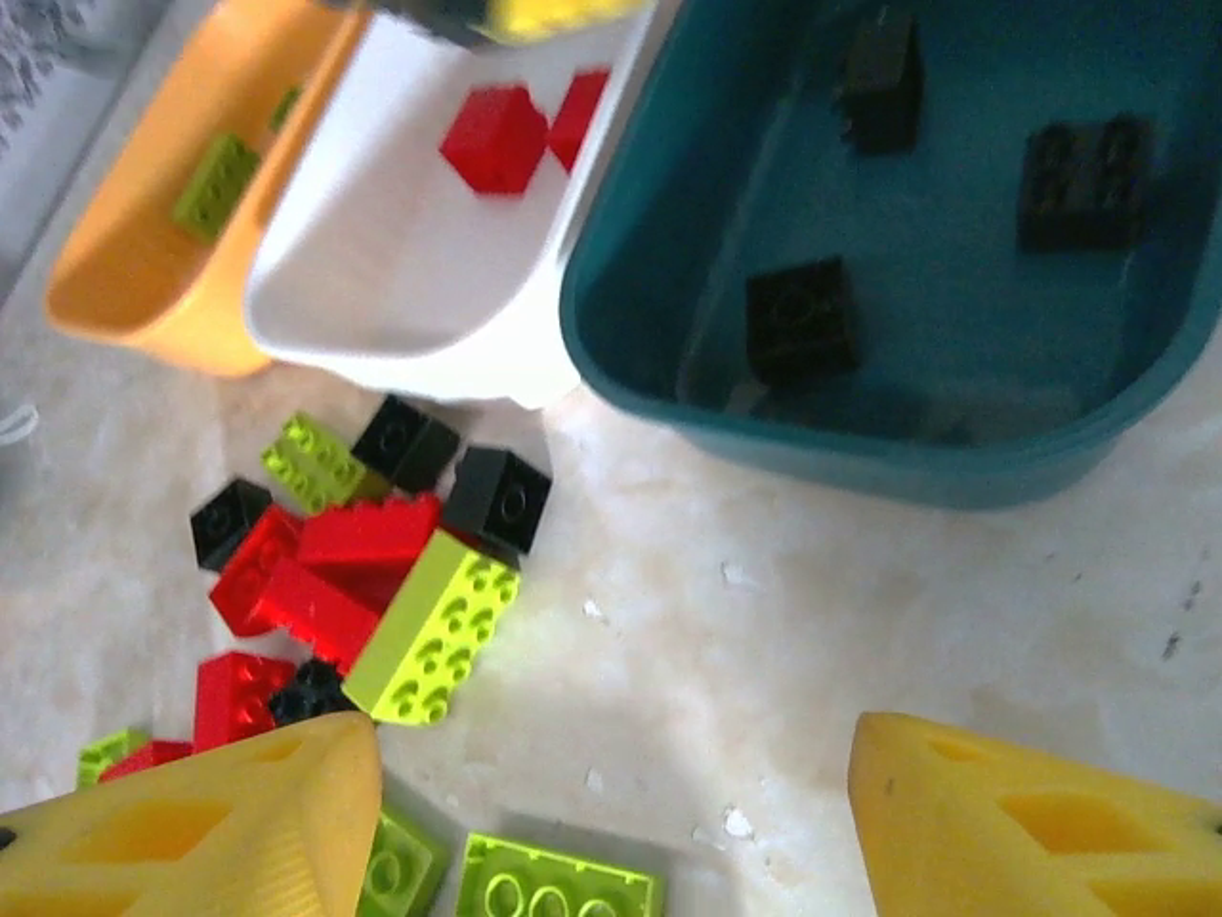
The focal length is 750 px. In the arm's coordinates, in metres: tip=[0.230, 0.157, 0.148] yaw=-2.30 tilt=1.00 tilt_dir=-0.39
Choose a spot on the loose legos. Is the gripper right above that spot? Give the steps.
Loose legos: at (436, 627)
Going straight down, the gripper lands at: (843, 797)
Offset right in the image ≈ -0.122 m
Offset up in the image ≈ 0.054 m
Image right, in the arm's axes = (cos(yaw), sin(yaw)) = (cos(-2.30), sin(-2.30)) = (-0.666, -0.746)
Image up, in the arm's axes = (-sin(yaw), cos(yaw)) = (0.746, -0.666)
Move = offset right × image right + offset up × image up = -0.122 × (-0.666, -0.746) + 0.054 × (0.746, -0.666) = (0.122, 0.055) m
New position = tip + move = (0.230, 0.157) + (0.122, 0.055) = (0.352, 0.212) m
Distance to move = √(0.122² + 0.055²) = 0.134 m
Lined up (within 0.02 m)? 0.134 ≥ 0.02, so no
